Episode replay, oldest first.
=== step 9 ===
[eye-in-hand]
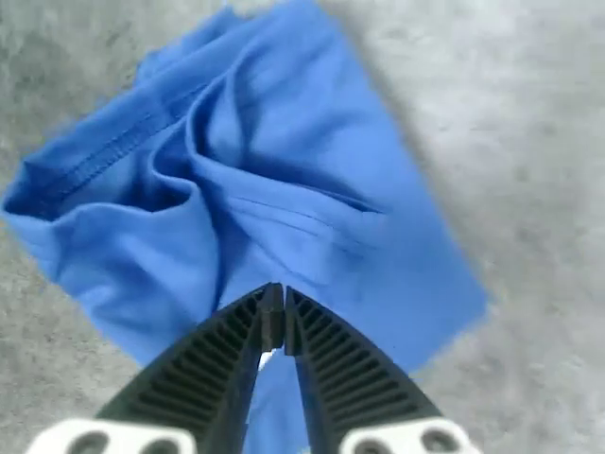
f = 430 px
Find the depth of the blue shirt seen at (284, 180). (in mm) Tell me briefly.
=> About 165 mm.
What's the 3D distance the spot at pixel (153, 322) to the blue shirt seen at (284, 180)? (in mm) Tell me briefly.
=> That's roughly 76 mm.
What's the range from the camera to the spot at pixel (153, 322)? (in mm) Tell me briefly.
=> About 168 mm.
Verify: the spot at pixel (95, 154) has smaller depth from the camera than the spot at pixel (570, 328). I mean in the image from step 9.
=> yes
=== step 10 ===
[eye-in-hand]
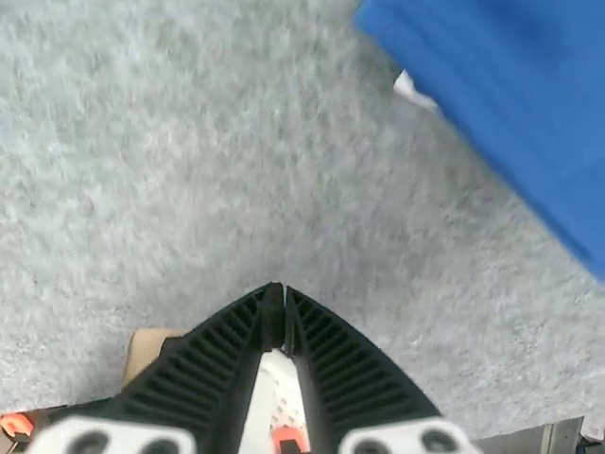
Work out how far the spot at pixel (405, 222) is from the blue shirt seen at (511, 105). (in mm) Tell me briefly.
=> It comes to 74 mm.
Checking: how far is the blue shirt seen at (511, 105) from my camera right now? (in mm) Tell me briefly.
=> It's about 134 mm away.
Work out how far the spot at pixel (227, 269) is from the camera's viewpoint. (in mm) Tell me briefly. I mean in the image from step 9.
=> Looks like 172 mm.
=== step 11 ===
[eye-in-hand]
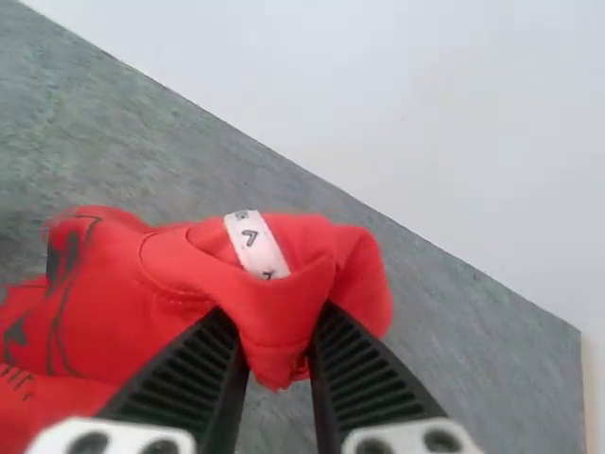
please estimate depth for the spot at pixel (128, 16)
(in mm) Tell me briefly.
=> Roughly 414 mm.
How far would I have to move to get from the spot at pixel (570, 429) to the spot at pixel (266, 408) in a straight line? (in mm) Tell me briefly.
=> My estimate is 355 mm.
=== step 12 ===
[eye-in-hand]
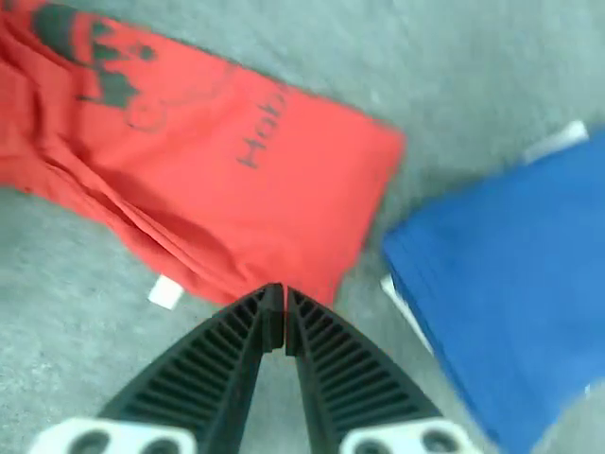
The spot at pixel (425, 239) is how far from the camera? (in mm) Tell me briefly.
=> 254 mm, roughly.
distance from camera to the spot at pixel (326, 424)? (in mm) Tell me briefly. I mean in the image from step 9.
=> The camera is 81 mm from the spot at pixel (326, 424).
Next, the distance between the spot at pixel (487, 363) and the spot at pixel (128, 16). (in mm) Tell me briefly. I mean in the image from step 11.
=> About 511 mm, straight-line.
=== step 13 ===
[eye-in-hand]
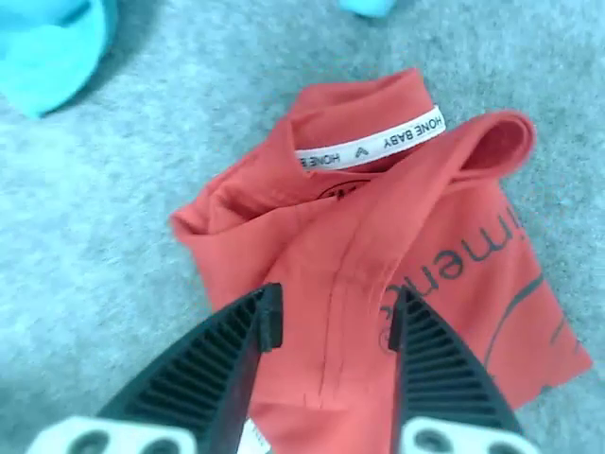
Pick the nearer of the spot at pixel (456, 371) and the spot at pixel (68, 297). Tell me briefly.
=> I'd say the spot at pixel (456, 371).
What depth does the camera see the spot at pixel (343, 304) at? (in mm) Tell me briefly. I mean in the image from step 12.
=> It's roughly 280 mm from the lens.
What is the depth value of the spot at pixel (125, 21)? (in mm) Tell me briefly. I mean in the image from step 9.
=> Looks like 162 mm.
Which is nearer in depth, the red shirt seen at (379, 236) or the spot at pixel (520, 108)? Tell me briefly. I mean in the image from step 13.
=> The red shirt seen at (379, 236) sits closer.
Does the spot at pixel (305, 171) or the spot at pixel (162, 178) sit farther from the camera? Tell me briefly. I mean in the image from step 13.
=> It would be the spot at pixel (162, 178).
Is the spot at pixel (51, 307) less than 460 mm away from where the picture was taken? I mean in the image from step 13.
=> yes
